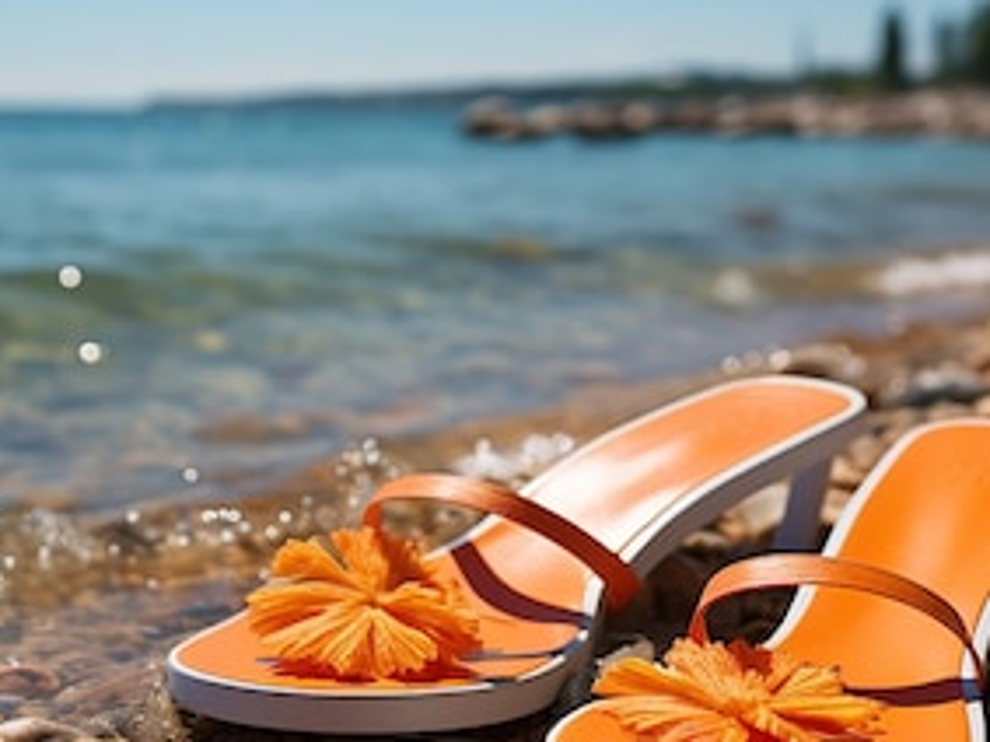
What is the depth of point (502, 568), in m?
0.450
